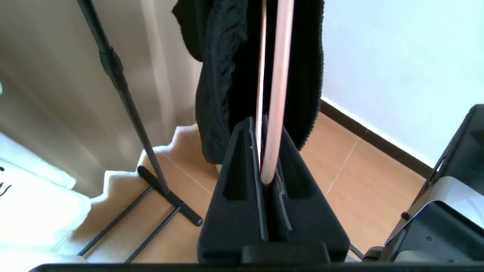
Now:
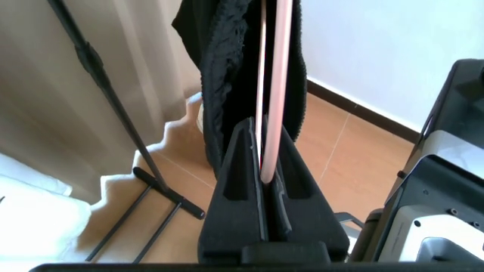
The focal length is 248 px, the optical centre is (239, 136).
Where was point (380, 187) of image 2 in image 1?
[383, 217]
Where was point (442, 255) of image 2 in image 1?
out of view
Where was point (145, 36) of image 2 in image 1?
[166, 41]
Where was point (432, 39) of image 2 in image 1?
[452, 75]
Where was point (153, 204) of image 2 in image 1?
[153, 205]
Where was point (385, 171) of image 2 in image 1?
[391, 202]
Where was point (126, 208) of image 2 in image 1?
[126, 205]
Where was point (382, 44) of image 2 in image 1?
[400, 73]
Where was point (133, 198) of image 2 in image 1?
[134, 196]
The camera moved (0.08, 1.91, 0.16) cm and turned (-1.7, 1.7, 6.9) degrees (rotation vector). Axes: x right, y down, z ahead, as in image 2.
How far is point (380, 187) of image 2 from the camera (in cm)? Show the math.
Same point in image 1: (383, 217)
Lens distortion: small
Corrected for the turn = (383, 217) rotated by (1.7, -1.7, -6.9) degrees = (380, 191)
Parallax in y = 191 - 187 = 4 px, too small to triangulate
Depth ~ 125.9 cm
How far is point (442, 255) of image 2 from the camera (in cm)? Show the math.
Same point in image 1: out of view, so can't triangulate
Depth ~ 28.6 cm
